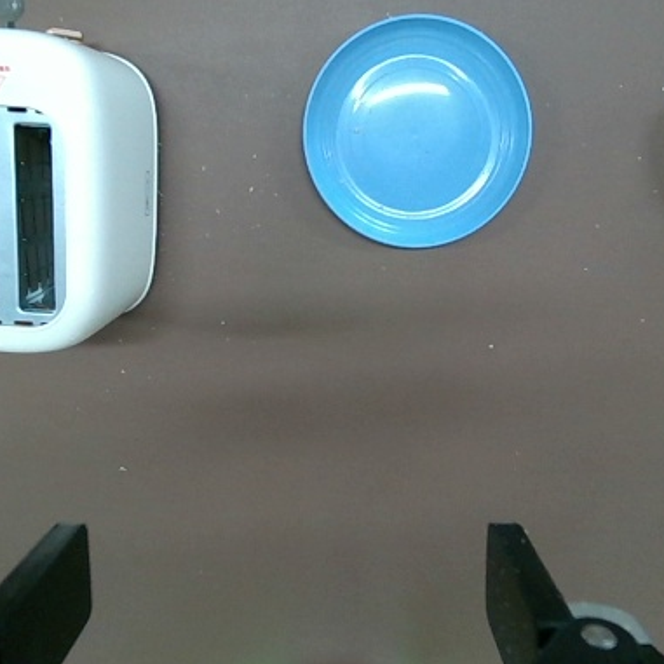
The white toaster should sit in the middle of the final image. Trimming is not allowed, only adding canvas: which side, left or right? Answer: left
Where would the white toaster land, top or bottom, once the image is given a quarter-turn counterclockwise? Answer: bottom
